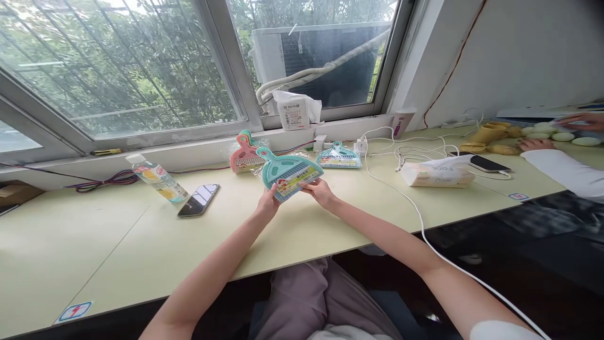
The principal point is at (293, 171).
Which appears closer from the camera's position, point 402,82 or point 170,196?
point 170,196

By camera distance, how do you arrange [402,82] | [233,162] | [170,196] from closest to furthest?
1. [170,196]
2. [233,162]
3. [402,82]

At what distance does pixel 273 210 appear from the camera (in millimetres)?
369

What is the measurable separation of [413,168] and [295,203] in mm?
395

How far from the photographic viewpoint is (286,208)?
0.39 m

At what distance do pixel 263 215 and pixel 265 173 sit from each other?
5.57 inches

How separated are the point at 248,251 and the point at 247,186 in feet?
1.11

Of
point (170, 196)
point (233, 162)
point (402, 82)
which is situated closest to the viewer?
point (170, 196)

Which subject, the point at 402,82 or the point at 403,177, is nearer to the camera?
the point at 403,177

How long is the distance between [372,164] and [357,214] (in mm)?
346

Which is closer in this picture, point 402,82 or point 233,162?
point 233,162

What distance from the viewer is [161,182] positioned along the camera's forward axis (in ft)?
1.46

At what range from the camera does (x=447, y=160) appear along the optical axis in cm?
40.7

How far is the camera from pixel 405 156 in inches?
24.73

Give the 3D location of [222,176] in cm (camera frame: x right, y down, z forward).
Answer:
(-30.1, 3.0, 63.7)

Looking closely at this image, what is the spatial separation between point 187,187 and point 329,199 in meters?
0.55

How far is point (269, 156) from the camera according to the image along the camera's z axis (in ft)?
1.43

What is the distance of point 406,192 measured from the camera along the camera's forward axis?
0.45 m

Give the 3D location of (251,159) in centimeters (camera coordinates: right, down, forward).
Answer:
(-17.2, -6.0, 60.7)

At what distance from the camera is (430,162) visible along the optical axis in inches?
16.55

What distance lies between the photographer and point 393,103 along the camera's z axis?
76.9 centimetres

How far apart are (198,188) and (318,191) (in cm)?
46.8

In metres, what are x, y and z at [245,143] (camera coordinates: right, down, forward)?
(-0.183, -0.134, 0.562)
